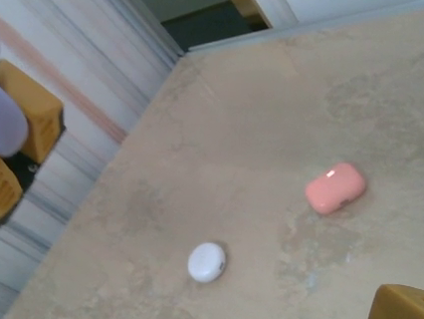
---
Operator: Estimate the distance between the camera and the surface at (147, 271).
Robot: ~0.550 metres
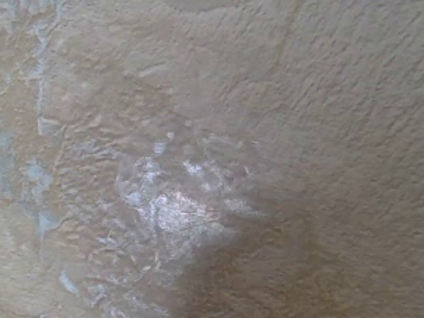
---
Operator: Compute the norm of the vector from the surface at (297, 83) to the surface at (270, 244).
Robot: ~0.024 metres
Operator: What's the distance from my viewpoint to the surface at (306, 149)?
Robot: ~0.078 metres
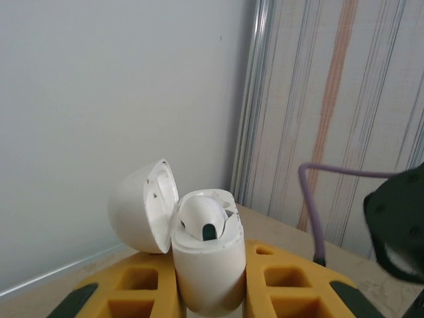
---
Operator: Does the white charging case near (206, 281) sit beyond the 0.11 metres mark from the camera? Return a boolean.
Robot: False
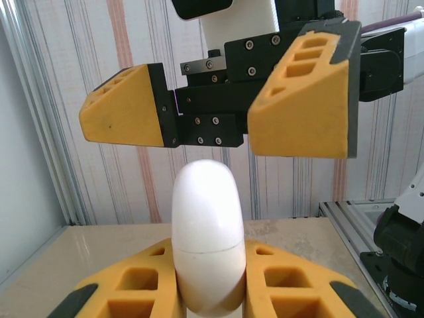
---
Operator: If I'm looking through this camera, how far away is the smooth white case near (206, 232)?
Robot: ~0.065 metres
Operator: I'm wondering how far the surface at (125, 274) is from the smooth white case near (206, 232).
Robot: ~0.025 metres
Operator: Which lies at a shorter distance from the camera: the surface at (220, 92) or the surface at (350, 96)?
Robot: The surface at (350, 96)
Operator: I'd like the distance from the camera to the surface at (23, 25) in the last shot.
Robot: ~0.628 metres
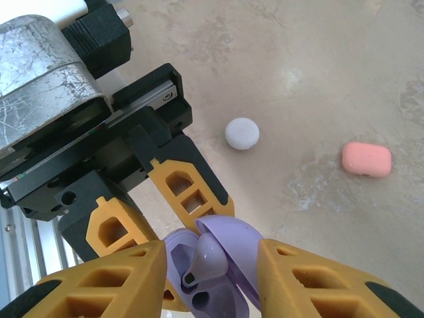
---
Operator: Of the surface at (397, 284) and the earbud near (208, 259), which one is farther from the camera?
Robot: The surface at (397, 284)
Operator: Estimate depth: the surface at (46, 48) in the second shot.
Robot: ~0.091 metres
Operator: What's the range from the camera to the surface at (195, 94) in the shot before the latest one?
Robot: ~0.184 metres
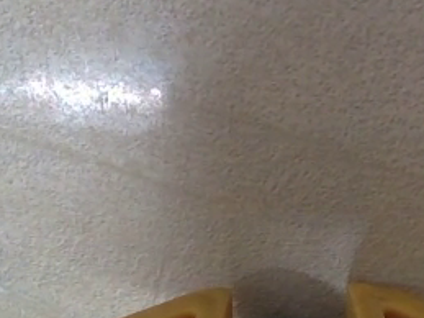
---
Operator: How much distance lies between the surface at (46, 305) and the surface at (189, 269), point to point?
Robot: ~0.028 metres
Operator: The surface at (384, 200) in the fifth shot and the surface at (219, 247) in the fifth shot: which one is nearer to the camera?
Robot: The surface at (219, 247) in the fifth shot
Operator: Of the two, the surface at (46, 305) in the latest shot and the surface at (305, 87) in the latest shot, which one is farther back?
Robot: The surface at (46, 305) in the latest shot
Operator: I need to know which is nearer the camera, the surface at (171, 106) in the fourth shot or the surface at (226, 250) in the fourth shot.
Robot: The surface at (226, 250) in the fourth shot
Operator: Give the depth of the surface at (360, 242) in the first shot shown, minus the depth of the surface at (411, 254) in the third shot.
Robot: 0.262 metres
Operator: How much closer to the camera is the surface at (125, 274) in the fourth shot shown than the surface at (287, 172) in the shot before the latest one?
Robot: 0.299 metres
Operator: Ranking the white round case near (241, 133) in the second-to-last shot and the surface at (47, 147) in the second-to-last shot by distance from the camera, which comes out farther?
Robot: The white round case near (241, 133) in the second-to-last shot
